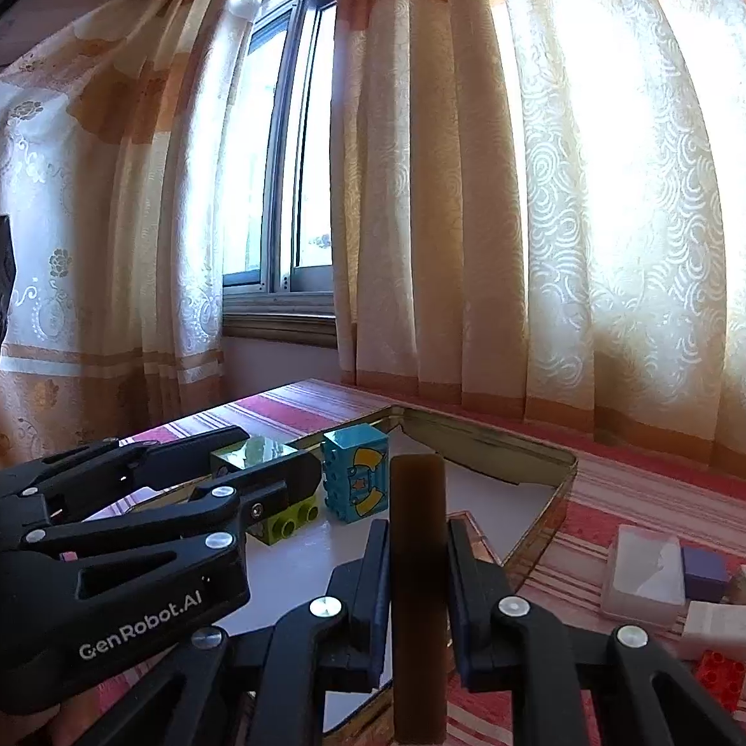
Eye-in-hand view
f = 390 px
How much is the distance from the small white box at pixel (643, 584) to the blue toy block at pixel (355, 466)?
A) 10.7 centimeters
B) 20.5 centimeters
B
